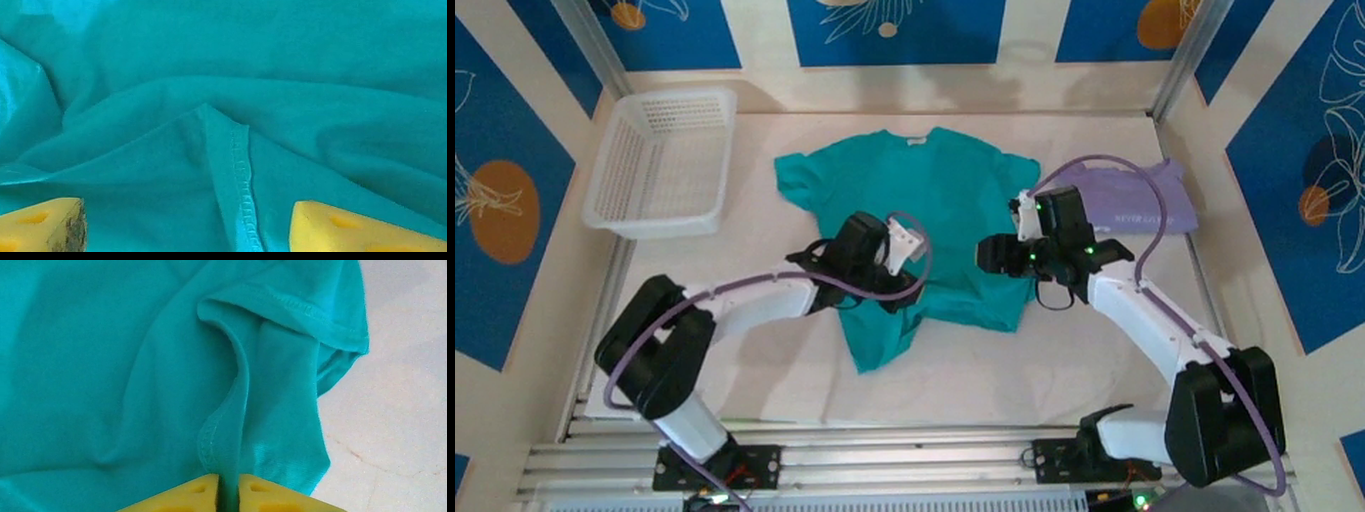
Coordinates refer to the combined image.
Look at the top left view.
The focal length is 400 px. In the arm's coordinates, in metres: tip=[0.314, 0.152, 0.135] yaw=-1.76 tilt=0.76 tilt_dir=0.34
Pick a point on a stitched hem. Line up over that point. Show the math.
Stitched hem: pixel (244, 188)
Where the gripper would land: (278, 185)
Error right in the image ≈ -0.014 m
Error up in the image ≈ -0.002 m
Image right, in the arm's axes = (cos(yaw), sin(yaw)) = (cos(-1.76), sin(-1.76)) = (-0.188, -0.982)
Image up, in the arm's axes = (-sin(yaw), cos(yaw)) = (0.982, -0.188)
Move = error right × image right + error up × image up = -0.014 × (-0.188, -0.982) + (-0.002) × (0.982, -0.188) = (0.001, 0.014) m
Goal = tip + move = (0.314, 0.152) + (0.001, 0.014) = (0.315, 0.166) m
Length of the move = √(0.001² + 0.014²) = 0.014 m
Lined up before the move (within 0.02 m)? 0.014 < 0.02, so yes
